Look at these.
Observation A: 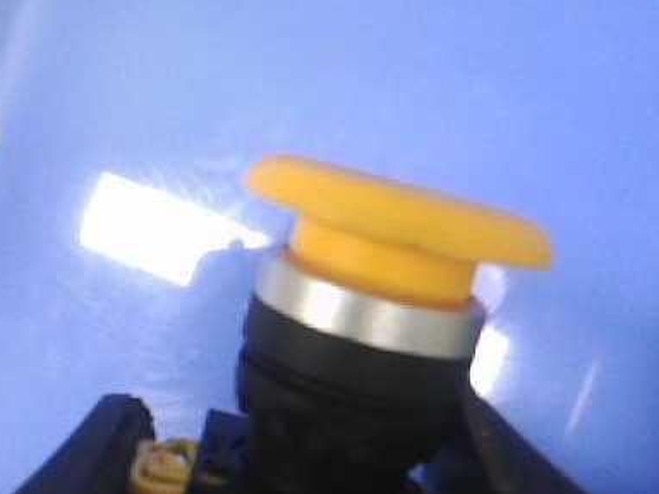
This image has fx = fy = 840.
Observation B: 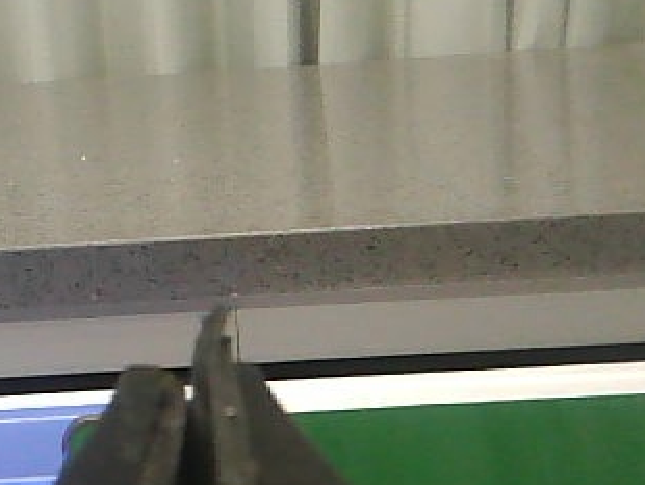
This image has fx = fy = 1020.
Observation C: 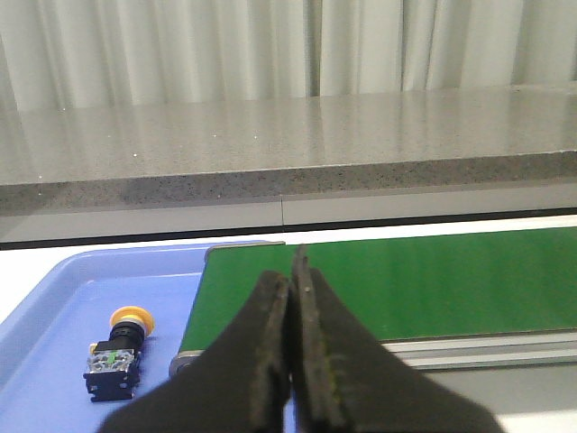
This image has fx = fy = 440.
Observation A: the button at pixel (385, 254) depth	11cm
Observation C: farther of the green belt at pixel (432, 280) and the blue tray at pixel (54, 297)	the blue tray
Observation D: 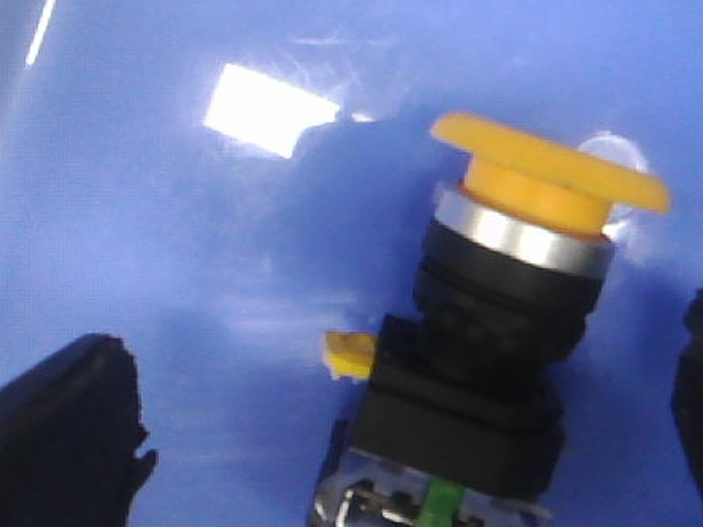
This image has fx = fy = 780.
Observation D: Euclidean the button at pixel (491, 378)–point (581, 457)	4cm
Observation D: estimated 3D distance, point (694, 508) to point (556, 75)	8cm
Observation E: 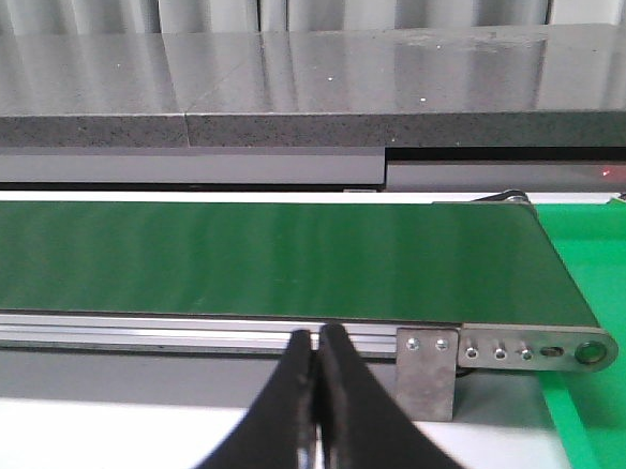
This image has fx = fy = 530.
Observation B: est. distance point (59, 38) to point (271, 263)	66cm
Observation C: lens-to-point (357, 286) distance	37cm
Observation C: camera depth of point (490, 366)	34cm
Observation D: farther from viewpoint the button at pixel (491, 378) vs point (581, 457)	point (581, 457)
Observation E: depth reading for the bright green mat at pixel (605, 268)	45cm
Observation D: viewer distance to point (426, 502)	12cm
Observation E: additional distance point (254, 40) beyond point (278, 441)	93cm
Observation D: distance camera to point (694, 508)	14cm
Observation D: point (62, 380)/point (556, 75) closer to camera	point (62, 380)
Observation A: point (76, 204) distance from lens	18cm
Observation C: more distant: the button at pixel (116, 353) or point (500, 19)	point (500, 19)
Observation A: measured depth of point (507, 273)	18cm
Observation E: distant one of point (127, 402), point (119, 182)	point (119, 182)
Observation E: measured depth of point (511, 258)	35cm
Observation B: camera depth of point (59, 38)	115cm
